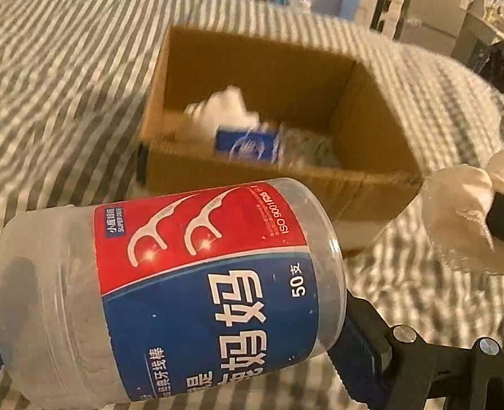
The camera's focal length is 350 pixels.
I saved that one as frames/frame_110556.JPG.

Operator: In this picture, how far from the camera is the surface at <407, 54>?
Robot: 0.582 m.
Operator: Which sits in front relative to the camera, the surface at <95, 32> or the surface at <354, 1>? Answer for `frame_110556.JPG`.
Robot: The surface at <95, 32>.
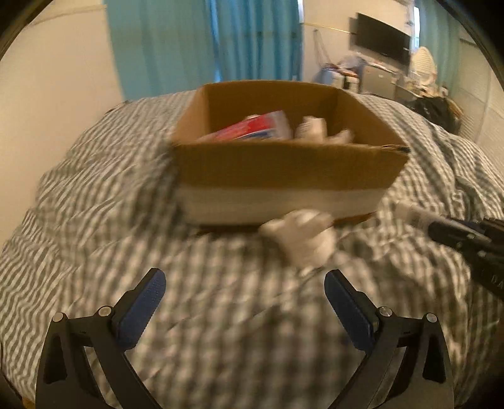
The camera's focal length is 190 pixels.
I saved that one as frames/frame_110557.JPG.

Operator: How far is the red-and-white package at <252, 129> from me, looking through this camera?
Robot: 0.137 m.
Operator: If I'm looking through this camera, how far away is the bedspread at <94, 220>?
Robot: 0.199 m.
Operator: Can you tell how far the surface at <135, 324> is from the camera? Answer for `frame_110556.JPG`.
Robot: 0.073 m.
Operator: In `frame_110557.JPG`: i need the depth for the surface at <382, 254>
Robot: 0.168 m.
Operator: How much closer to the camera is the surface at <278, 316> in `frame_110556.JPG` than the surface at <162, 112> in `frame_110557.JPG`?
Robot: 0.339 m.
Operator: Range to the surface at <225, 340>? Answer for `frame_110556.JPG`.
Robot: 0.080 m.
